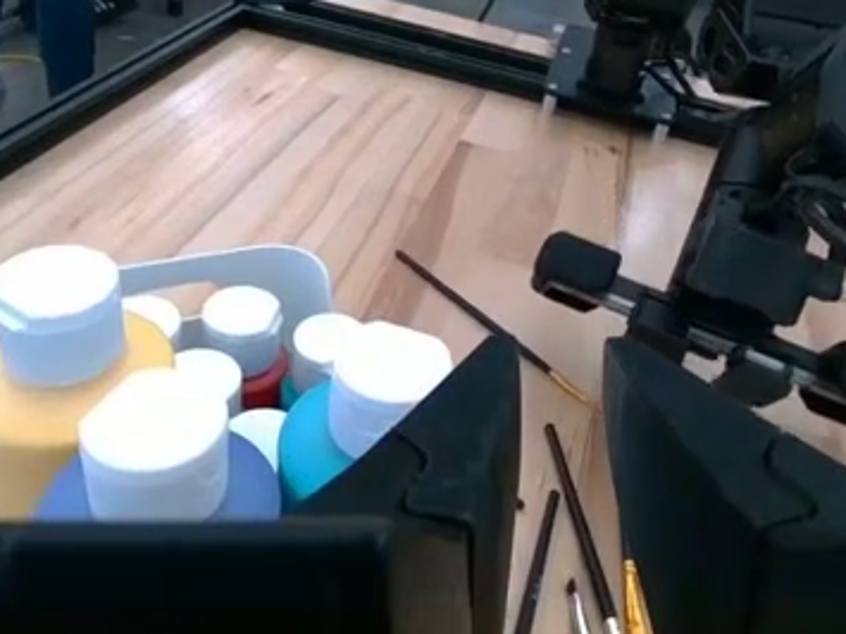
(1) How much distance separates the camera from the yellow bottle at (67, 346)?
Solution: 172 mm
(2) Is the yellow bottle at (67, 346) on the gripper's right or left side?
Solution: left
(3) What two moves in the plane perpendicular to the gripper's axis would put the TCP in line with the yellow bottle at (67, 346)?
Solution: 106 mm left, 26 mm down
